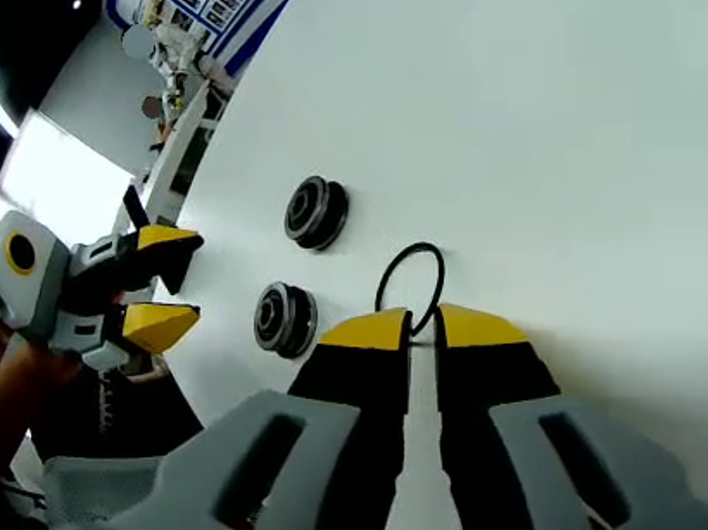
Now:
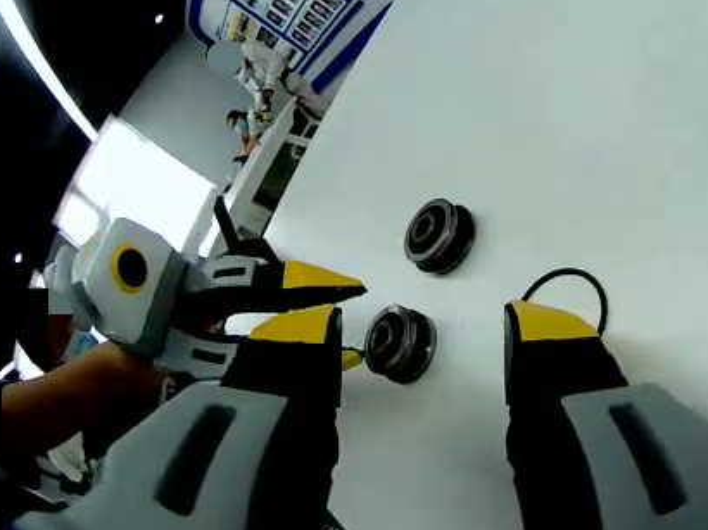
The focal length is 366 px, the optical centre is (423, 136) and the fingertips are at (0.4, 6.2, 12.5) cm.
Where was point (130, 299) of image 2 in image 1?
[23, 282]
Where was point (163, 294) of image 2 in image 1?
[51, 277]
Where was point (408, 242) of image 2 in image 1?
[287, 220]
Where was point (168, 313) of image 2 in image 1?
[57, 295]
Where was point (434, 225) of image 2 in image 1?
[307, 201]
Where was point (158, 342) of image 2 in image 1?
[49, 324]
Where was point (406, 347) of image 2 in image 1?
[287, 323]
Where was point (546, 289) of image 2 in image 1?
[405, 265]
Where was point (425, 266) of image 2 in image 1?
[302, 242]
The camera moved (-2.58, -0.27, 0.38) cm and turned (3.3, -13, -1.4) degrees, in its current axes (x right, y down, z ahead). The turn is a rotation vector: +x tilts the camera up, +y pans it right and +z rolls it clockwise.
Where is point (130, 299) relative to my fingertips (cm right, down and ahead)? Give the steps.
Same point in image 1: (23, 282)
Lens distortion: too large to triangulate
Depth by eye ≈ 13.3 cm
Right of the camera ≈ -15.6 cm
Down from the camera ≈ 8.7 cm
Offset = (right, down, depth) - fingertips = (-15.6, 8.7, 13.3) - (0.4, 6.2, 12.5) = (-16.0, 2.5, 0.8) cm
Between the fingers? no
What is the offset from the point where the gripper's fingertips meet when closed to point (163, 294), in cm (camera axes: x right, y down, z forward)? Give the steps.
Same point in image 1: (51, 277)
Lens distortion: too large to triangulate
Depth by eye ≈ 15.3 cm
Right of the camera ≈ -14.6 cm
Down from the camera ≈ 8.9 cm
Offset = (right, down, depth) - fingertips = (-14.6, 8.9, 15.3) - (0.4, 6.2, 12.5) = (-15.0, 2.7, 2.8) cm
Between the fingers? no
